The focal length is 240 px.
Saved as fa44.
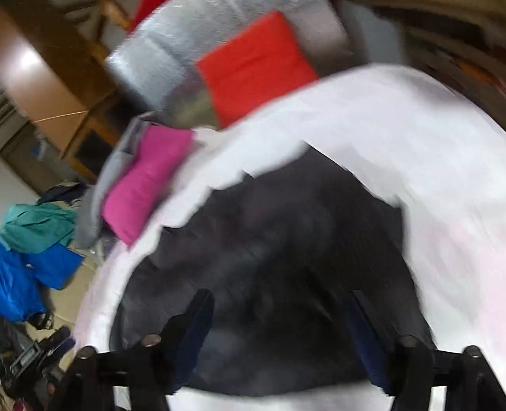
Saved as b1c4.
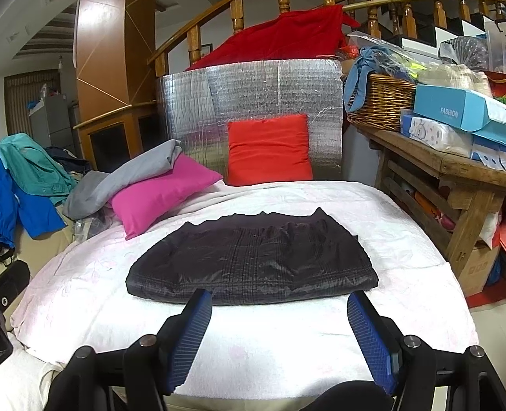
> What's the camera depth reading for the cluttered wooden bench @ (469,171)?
About 16.4 in.
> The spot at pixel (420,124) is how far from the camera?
About 22.6 in.
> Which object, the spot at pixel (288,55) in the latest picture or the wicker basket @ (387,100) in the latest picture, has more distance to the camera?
The spot at pixel (288,55) in the latest picture.
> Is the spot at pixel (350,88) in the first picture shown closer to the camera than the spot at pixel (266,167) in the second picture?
Yes.
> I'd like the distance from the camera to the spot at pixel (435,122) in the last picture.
About 19.3 in.
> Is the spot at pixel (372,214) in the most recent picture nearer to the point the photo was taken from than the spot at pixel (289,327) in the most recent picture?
No.
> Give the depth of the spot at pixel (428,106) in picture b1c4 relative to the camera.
About 21.6 in.
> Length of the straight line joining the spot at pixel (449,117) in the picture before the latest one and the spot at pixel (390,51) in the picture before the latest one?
About 27.5 in.
